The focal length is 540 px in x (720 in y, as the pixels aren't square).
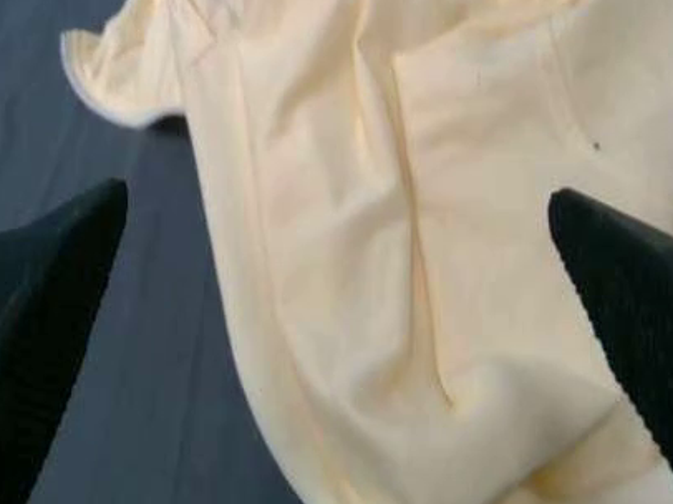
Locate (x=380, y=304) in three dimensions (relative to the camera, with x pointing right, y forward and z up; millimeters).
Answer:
(19, 237, -17)

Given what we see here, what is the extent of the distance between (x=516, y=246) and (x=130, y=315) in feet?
0.686

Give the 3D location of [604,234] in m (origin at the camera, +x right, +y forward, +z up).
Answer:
(0.051, 0.106, 0.003)

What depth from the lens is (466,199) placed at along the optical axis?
0.252 meters

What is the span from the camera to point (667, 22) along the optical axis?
246 mm

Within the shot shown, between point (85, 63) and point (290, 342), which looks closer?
point (290, 342)

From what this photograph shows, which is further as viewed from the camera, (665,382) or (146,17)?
(146,17)

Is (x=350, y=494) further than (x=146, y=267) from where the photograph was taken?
No

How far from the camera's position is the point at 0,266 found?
85 millimetres

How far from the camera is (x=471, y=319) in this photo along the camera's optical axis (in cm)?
23.3

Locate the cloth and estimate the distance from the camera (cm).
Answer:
(430,218), 26.1 cm

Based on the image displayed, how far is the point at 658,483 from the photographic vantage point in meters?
0.198

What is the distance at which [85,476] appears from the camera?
263 millimetres

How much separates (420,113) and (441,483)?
5.45 inches

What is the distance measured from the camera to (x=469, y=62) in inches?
10.26

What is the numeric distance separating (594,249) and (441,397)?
11.4 centimetres

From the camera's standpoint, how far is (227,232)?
265 mm

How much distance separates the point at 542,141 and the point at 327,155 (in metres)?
0.099
